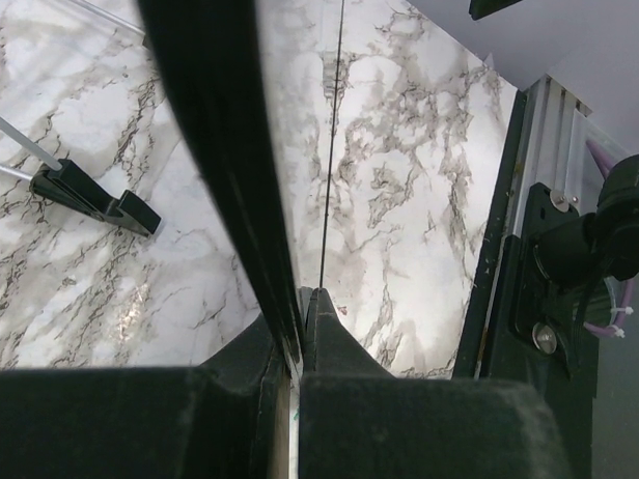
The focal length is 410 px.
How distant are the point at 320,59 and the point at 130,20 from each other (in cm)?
16.8

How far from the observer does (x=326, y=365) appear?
0.254 feet

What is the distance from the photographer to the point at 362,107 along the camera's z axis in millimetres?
406

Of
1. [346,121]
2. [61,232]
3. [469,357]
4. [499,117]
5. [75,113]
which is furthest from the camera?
[499,117]

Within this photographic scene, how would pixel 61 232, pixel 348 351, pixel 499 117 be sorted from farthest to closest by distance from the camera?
1. pixel 499 117
2. pixel 61 232
3. pixel 348 351

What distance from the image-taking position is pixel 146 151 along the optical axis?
0.293 meters

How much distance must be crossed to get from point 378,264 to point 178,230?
160mm

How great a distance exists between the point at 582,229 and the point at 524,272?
0.064m

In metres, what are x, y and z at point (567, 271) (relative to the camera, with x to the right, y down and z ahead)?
(0.238, 0.030, 0.385)

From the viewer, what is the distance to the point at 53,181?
0.227 meters

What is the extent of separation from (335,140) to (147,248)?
192 mm

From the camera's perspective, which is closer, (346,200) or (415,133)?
(346,200)

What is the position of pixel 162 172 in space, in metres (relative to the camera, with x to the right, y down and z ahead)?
(-0.113, -0.048, 0.292)

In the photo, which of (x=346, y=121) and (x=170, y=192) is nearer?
(x=170, y=192)

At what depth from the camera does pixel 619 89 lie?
0.554 m

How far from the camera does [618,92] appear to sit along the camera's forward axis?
21.95 inches

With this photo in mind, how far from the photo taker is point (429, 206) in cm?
39.2

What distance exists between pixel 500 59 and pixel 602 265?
37.4cm

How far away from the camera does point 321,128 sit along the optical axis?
1.205 ft

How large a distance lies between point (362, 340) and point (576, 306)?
251 mm

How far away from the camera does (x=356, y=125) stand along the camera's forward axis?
391 millimetres

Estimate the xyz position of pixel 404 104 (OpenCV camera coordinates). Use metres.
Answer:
(0.090, -0.144, 0.435)
